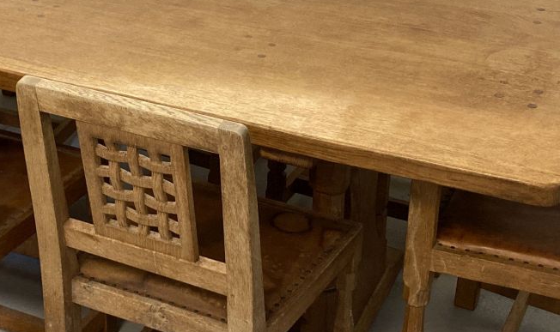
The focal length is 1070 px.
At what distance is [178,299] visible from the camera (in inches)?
78.1

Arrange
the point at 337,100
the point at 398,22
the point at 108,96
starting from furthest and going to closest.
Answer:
the point at 398,22
the point at 337,100
the point at 108,96

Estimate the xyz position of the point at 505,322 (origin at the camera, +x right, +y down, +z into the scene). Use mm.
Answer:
(557, 391, 2724)

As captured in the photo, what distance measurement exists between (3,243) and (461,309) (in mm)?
1302

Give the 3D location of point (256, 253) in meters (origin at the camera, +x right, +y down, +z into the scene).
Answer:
(-0.04, 0.15, 1.81)

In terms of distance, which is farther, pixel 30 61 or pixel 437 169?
pixel 30 61

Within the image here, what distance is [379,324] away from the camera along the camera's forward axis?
2.85 m

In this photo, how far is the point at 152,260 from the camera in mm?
1917

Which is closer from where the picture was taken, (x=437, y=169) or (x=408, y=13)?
(x=437, y=169)

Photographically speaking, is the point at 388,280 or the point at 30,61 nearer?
the point at 30,61

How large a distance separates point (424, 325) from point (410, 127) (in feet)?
3.00

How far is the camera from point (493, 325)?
9.45 ft

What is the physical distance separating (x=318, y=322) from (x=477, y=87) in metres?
0.73

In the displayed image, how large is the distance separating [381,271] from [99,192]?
1219 mm

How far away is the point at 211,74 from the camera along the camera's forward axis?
2160 millimetres

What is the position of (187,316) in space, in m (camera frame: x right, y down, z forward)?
(-0.17, 0.28, 1.96)

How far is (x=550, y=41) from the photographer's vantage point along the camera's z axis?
2.37 m

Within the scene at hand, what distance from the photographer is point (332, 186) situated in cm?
245

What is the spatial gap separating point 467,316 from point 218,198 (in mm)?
966

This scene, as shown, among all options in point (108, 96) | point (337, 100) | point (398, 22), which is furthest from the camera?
point (398, 22)

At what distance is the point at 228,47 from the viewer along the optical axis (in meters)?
2.28

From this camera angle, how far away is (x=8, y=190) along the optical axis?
2.36m

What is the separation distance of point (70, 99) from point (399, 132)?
0.60 meters
